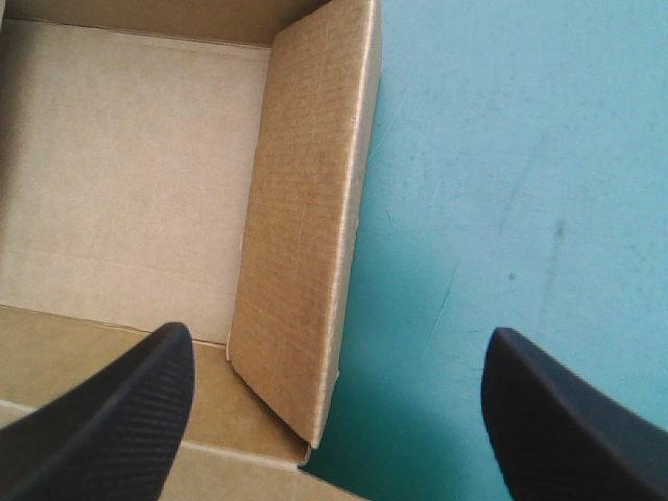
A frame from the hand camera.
Centering the claw on the box at pixel (184, 140) means moving it 9 cm left and 1 cm up.
The camera depth at the teal-green cover at pixel (516, 203) is 29 cm.
The distance from the camera to the box at pixel (184, 140) is 32 cm.
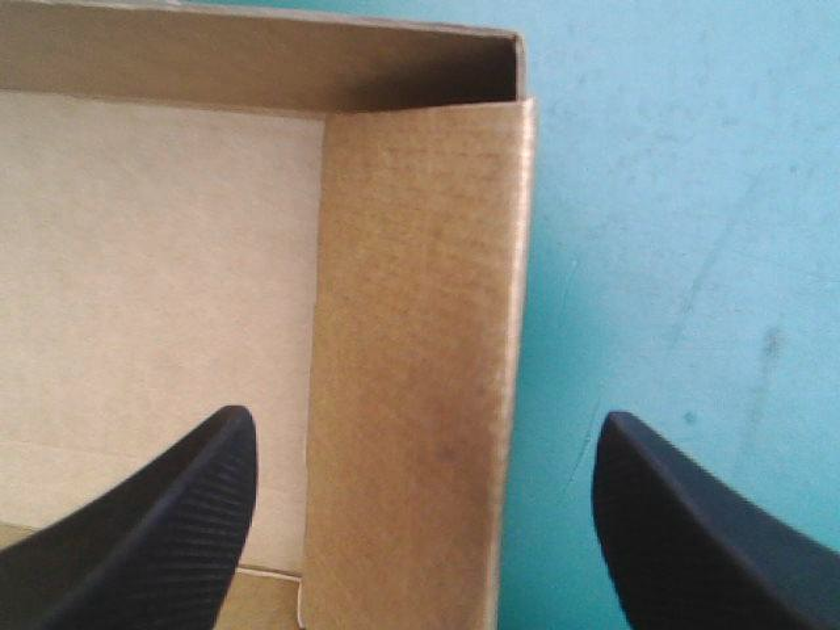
Centering the claw on the box at pixel (267, 209) means moving it 6 cm left and 1 cm up.
The camera depth at the box at pixel (267, 209) is 24 cm.
